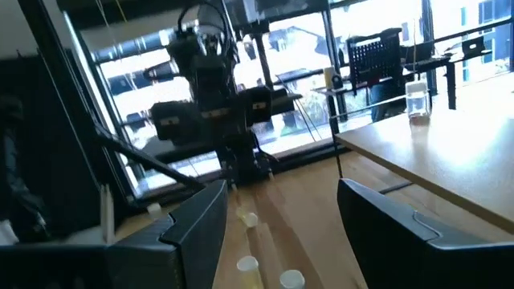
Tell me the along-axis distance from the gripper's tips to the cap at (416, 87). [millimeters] 362
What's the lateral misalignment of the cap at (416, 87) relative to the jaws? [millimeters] right: 258
